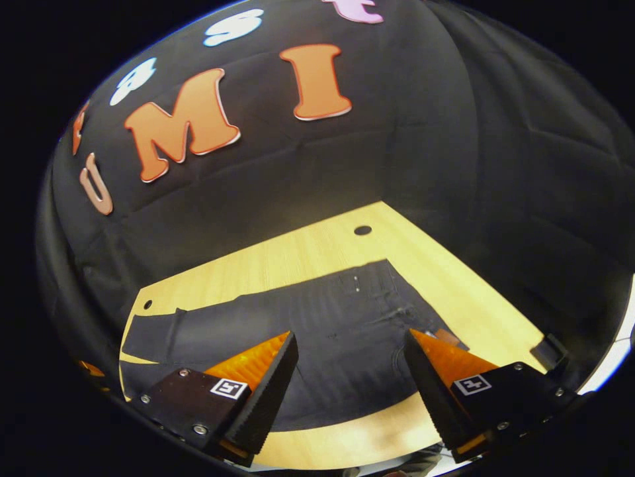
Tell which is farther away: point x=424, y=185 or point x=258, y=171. Point x=424, y=185
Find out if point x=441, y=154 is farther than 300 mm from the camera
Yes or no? Yes
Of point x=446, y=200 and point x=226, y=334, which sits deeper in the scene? Point x=446, y=200
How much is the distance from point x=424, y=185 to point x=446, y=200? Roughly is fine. About 121 mm
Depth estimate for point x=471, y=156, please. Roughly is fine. About 573 mm
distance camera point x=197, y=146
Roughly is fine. About 474 mm
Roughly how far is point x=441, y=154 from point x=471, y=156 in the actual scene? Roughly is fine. About 129 mm
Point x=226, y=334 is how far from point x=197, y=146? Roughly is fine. About 546 mm
